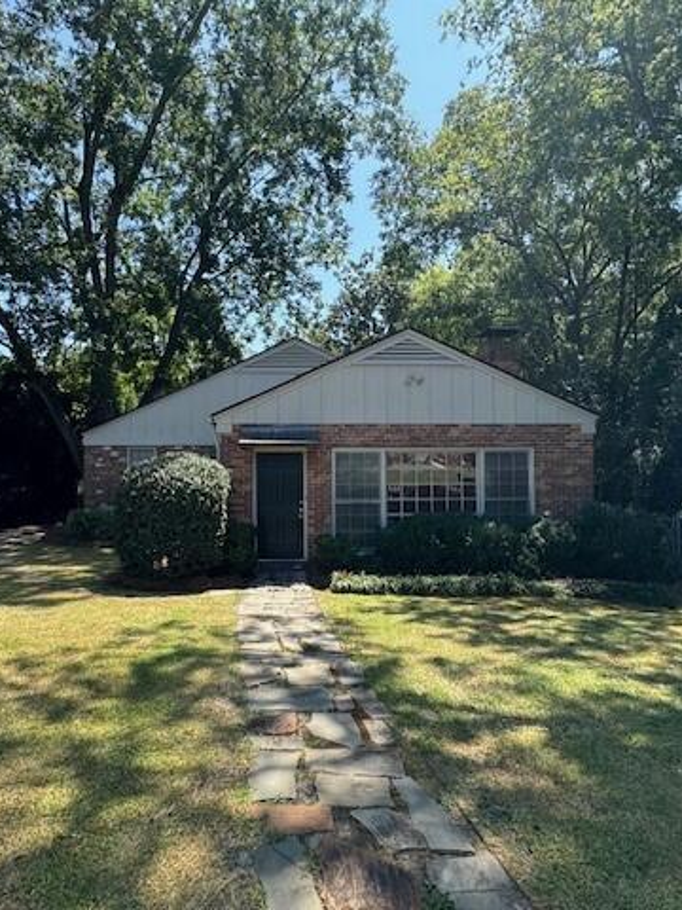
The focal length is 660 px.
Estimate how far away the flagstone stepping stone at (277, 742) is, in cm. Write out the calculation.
Opposite edges: (251, 744), (304, 742)
Actual size ≈ 37.5 cm
Apparent size = √((304 - 251)² + (744 - 742)²) = 53 px
Distance from the camera = focal length × actual size / apparent size = 660 × 37.5 / 53 = 467.0 cm
